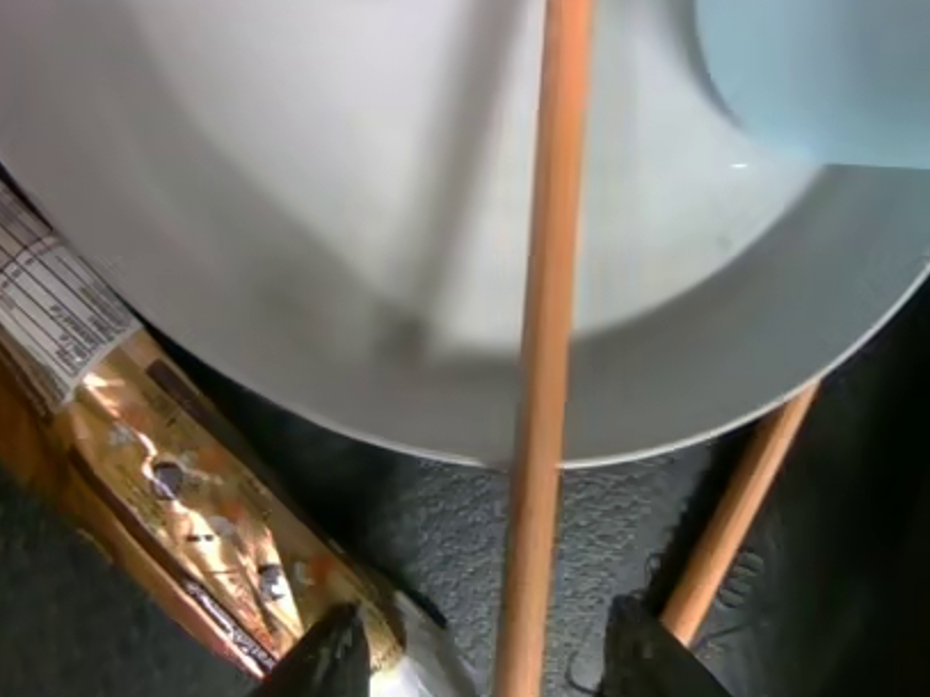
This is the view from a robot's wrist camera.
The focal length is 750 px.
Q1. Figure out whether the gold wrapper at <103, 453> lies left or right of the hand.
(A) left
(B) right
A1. A

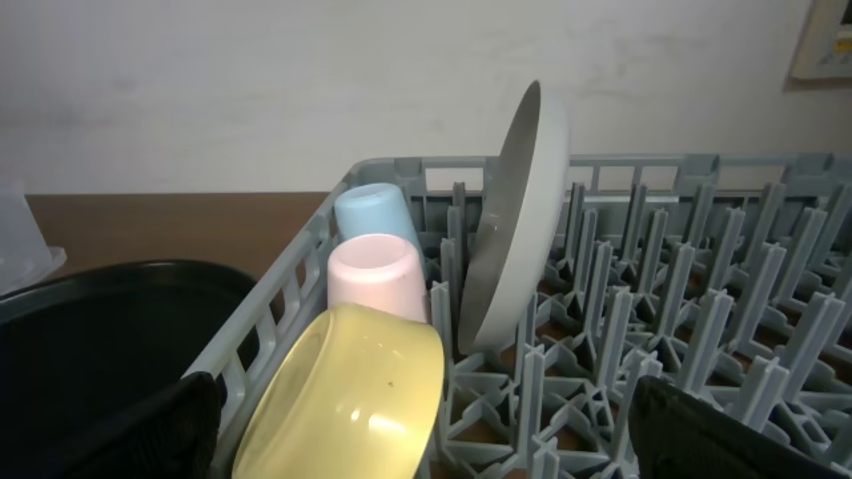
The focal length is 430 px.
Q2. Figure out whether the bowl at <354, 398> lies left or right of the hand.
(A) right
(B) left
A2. B

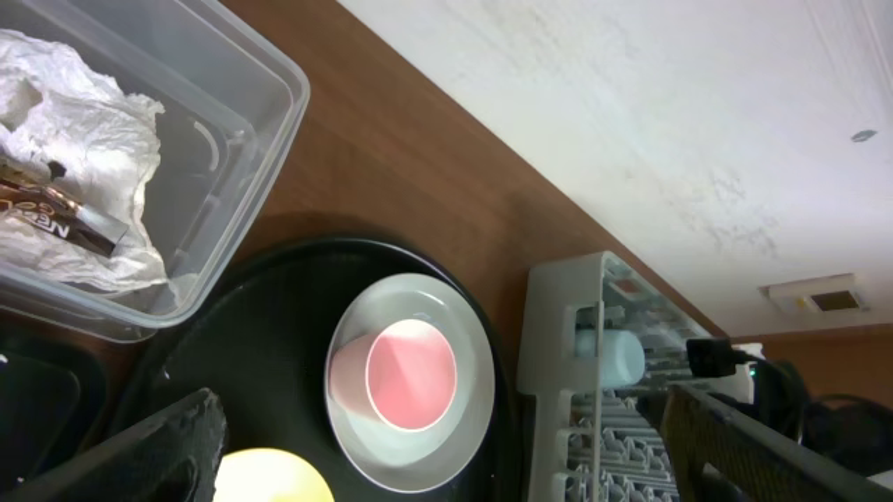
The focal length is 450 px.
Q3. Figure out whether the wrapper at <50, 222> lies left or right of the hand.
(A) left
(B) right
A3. A

